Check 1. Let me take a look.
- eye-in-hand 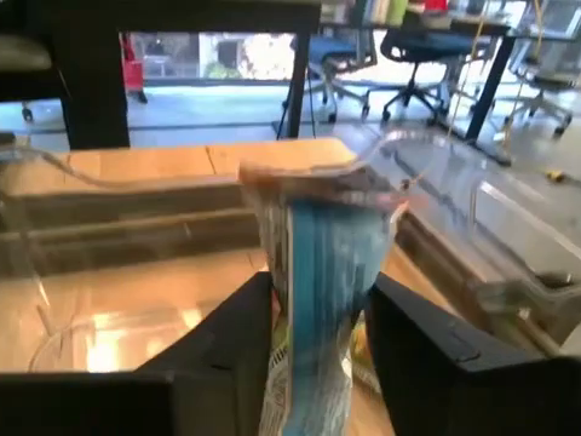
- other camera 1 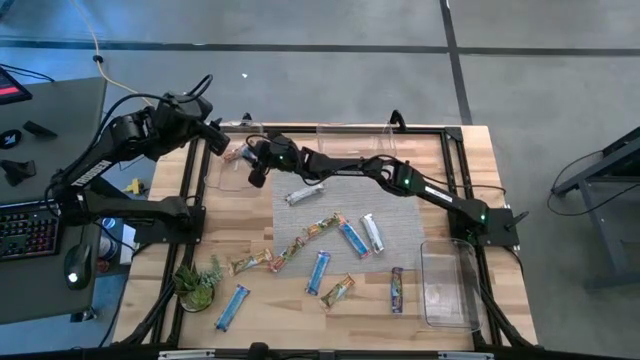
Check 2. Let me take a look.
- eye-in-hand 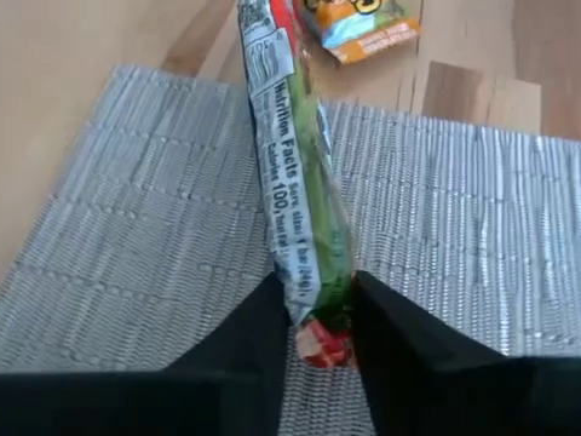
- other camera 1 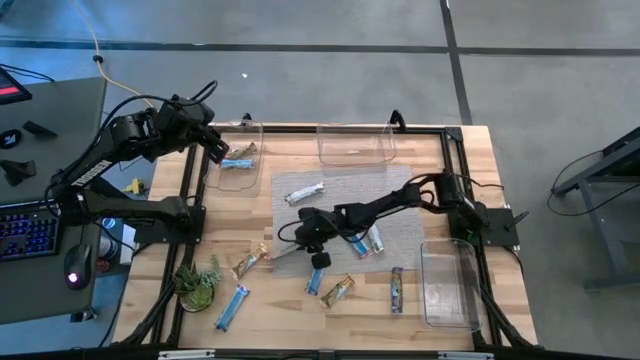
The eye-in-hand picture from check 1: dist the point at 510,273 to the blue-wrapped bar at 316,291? Approx. 222 mm
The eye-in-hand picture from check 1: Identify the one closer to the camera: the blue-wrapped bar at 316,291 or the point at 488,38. The blue-wrapped bar at 316,291
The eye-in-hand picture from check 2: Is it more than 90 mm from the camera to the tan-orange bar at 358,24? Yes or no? Yes
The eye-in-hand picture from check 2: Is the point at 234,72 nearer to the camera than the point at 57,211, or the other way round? The point at 57,211
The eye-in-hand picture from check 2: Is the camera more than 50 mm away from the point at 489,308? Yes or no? Yes
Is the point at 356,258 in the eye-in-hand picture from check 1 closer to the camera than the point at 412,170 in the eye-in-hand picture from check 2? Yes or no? Yes
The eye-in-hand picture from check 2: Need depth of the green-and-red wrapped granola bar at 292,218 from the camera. Approx. 96 mm
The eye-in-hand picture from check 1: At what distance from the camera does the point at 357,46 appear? Approx. 2920 mm
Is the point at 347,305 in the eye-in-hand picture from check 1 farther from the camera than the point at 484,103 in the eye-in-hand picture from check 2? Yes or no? No
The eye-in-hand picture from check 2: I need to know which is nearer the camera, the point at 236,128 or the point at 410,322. The point at 410,322
